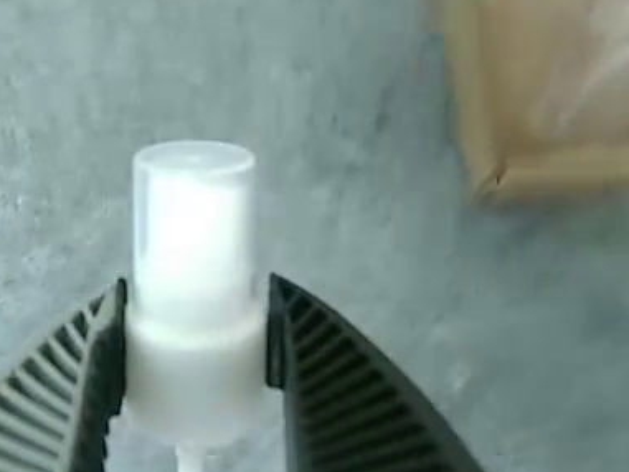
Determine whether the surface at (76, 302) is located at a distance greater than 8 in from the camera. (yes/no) yes
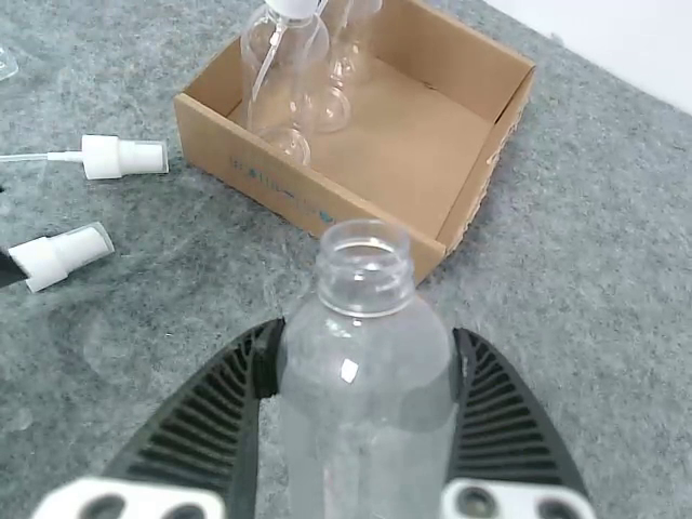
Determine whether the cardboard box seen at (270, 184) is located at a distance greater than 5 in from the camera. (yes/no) yes
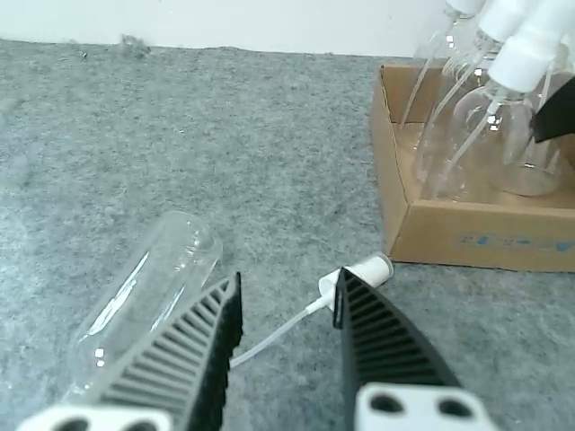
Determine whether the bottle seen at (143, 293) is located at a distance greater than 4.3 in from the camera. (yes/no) yes
